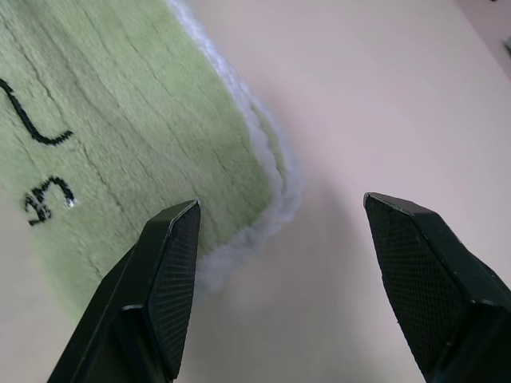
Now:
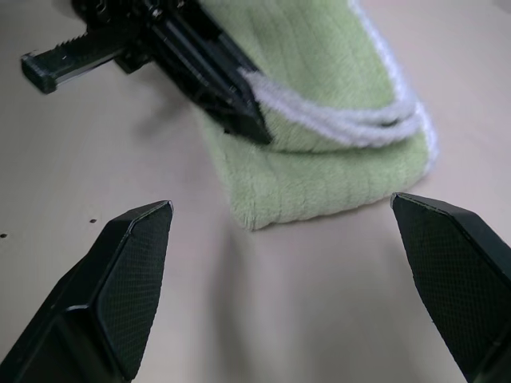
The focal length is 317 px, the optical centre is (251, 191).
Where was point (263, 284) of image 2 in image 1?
out of view
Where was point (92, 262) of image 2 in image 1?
on the gripper
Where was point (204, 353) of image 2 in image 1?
out of view
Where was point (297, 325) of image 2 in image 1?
out of view
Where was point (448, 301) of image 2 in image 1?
on the gripper
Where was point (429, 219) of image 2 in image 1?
on the gripper
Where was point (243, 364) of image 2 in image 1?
out of view
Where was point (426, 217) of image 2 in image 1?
on the gripper
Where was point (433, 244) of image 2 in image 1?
on the gripper
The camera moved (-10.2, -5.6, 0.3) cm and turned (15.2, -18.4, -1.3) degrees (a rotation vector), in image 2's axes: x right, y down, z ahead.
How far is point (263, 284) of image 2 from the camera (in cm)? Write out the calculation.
Same point in image 1: out of view, so can't triangulate
Depth by eye ≈ 14.1 cm
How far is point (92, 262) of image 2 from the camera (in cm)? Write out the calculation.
Same point in image 1: it moves with the camera, so can't triangulate
Depth by eye ≈ 6.3 cm
